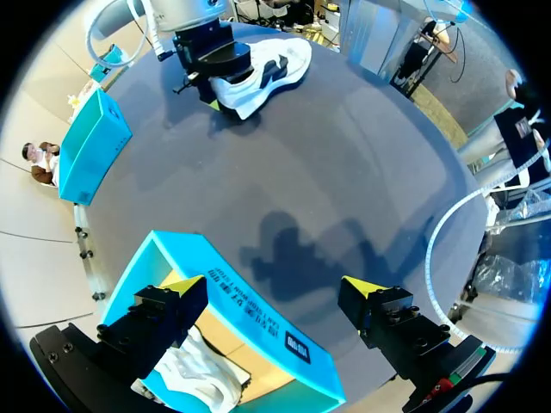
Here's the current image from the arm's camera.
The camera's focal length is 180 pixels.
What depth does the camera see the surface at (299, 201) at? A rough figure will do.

I'd estimate 33 centimetres.

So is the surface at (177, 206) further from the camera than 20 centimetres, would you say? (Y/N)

Y

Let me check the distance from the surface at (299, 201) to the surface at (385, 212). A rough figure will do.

18 centimetres or so.

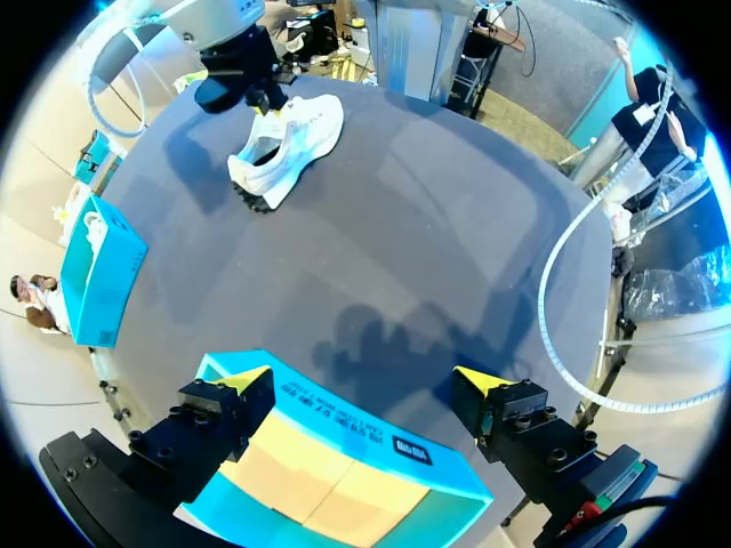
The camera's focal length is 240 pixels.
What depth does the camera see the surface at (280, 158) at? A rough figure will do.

I'd estimate 33 centimetres.

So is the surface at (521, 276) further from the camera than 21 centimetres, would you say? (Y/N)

Y

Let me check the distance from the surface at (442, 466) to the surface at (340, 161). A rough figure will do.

52 centimetres or so.

